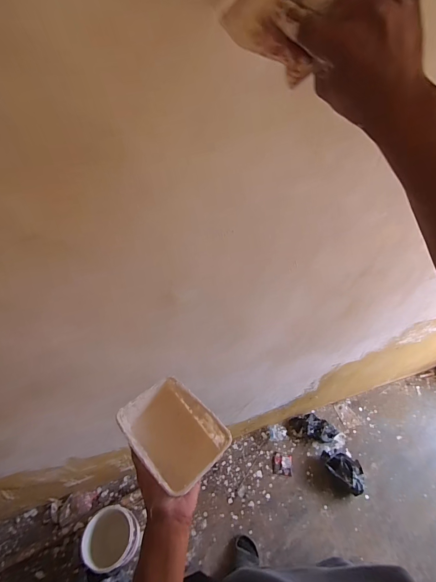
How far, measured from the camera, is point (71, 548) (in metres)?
1.081

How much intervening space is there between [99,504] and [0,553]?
349 mm

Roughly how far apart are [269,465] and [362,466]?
0.456 meters

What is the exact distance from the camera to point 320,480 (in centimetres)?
127.4

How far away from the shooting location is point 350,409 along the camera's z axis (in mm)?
1503

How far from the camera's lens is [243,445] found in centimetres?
136.2

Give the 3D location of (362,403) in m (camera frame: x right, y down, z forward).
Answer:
(0.804, 0.626, 1.525)

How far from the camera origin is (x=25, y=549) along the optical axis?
41.24 inches

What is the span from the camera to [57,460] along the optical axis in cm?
89.8

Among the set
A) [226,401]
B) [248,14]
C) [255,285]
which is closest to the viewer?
[248,14]

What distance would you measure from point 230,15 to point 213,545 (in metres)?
1.550

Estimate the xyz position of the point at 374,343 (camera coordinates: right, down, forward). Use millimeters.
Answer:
(600, 203, 1052)

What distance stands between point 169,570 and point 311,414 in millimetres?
1193

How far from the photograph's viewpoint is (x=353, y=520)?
1180 mm

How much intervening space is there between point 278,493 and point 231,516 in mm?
235

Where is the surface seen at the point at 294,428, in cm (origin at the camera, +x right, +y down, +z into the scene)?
(39.2, 70.9, 141.5)

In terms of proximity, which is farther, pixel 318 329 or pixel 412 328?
pixel 412 328

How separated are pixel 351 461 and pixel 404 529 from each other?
29.8cm

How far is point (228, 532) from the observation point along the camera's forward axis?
1.148 metres

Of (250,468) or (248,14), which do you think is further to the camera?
(250,468)

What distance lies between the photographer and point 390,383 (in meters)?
1.544

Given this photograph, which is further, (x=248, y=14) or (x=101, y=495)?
(x=101, y=495)

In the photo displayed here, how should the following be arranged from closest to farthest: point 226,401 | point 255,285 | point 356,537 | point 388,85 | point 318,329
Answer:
point 388,85, point 255,285, point 318,329, point 226,401, point 356,537
